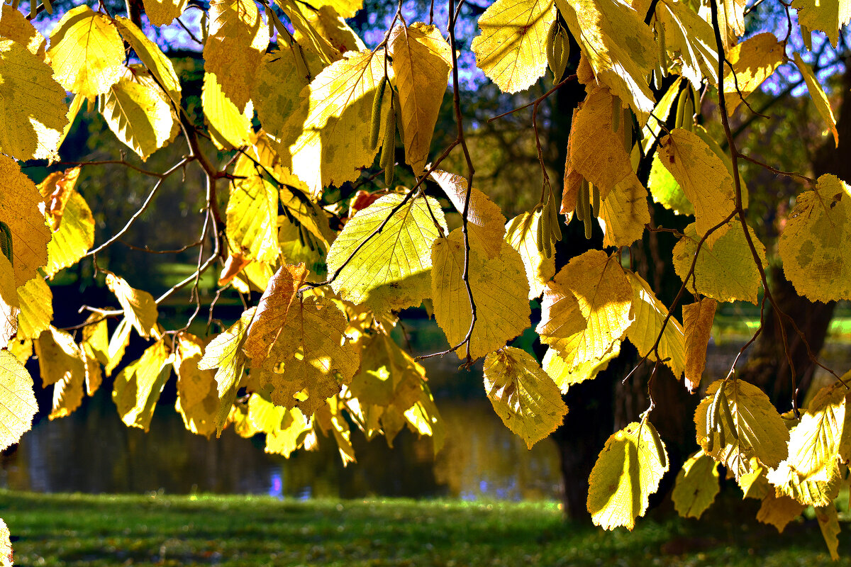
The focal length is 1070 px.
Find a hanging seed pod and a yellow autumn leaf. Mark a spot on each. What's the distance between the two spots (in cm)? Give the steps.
Hanging seed pod: at (388, 147), depth ≈ 52.3 cm
Yellow autumn leaf: at (420, 85), depth ≈ 51.8 cm
Gap in the image plane ≈ 3.3 cm
Depth gap = 52.3 - 51.8 = 0.5 cm
Total distance = sqrt(gap in the image plane^2 + depth gap^2) = sqrt(3.3^2 + 0.5^2) = 3.3 cm
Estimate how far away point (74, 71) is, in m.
0.63
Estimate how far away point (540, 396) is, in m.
0.56
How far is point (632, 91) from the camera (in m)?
0.45
